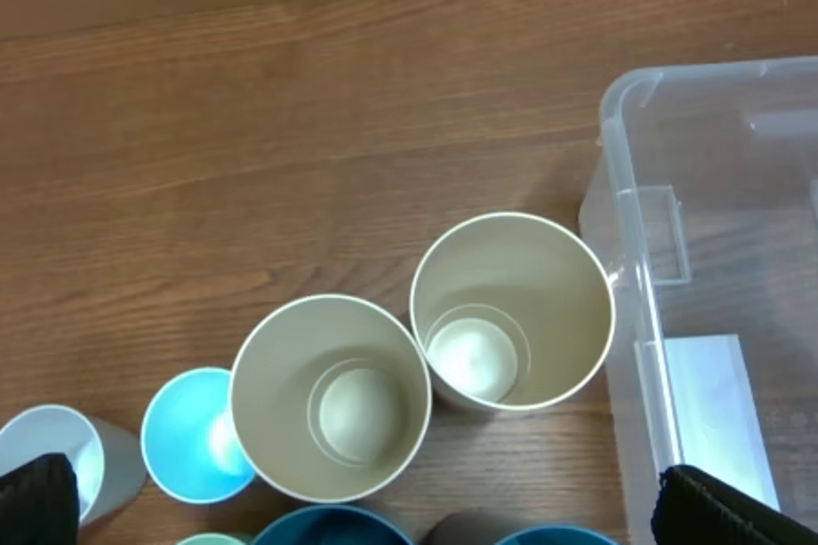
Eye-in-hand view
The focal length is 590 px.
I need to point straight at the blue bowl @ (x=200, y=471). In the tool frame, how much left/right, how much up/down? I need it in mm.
left by 107 millimeters, down by 200 millimeters

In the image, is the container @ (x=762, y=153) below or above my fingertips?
above

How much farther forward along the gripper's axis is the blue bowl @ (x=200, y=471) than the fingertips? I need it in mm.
207 millimeters

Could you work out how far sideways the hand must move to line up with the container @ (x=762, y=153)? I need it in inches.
right by 10.0 inches

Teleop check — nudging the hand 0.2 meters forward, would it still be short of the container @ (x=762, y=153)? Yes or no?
yes

